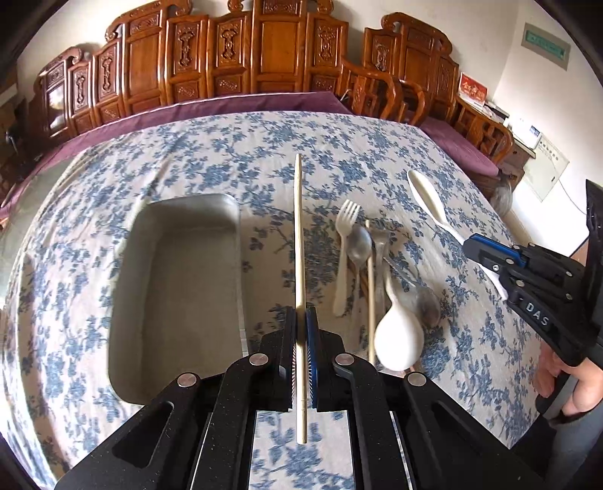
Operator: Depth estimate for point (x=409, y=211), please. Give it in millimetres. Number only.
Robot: 338
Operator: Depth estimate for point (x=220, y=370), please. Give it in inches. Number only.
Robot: 7.2
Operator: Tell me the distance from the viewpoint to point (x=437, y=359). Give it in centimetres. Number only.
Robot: 20.6
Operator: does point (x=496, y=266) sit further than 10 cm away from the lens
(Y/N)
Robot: Y.
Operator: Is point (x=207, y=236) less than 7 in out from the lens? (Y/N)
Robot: N.
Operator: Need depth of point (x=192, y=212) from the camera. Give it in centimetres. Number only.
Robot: 24.7
